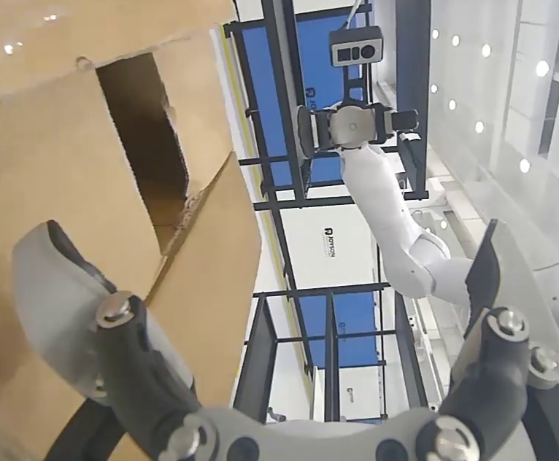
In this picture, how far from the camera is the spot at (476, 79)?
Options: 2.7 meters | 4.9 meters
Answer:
4.9 meters
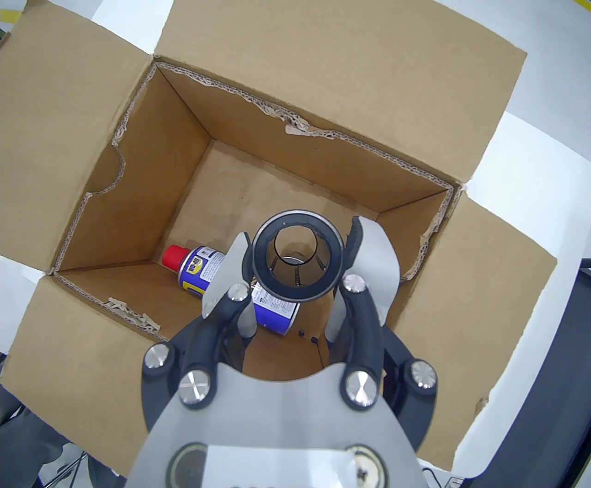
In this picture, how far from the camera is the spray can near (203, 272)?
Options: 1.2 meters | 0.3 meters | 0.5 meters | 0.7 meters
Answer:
0.3 meters
